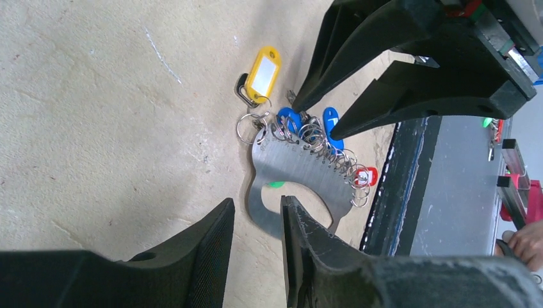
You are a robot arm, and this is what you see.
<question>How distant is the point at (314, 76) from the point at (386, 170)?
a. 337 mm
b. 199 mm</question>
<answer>b</answer>
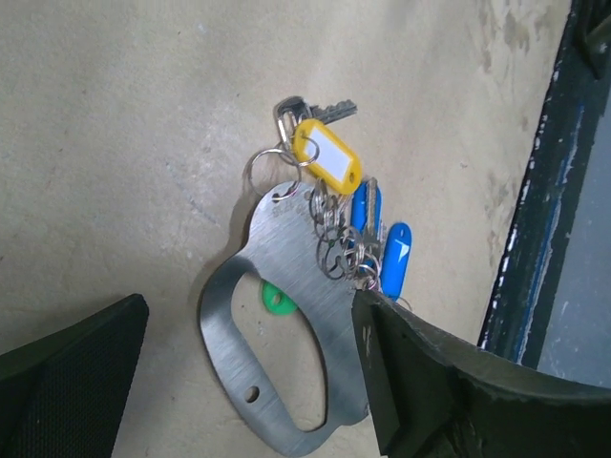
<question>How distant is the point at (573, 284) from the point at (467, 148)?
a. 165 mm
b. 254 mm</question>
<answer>b</answer>
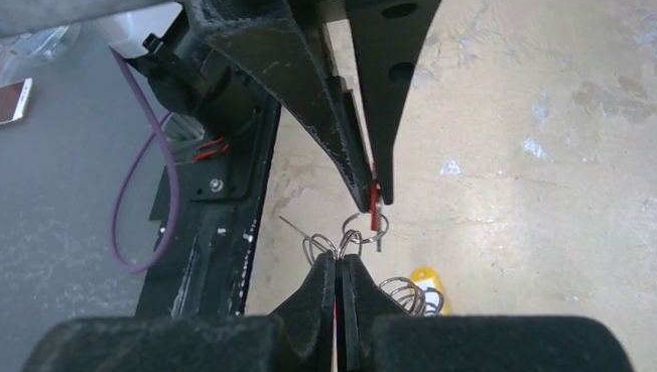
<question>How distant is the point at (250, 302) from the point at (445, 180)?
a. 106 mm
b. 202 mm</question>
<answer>b</answer>
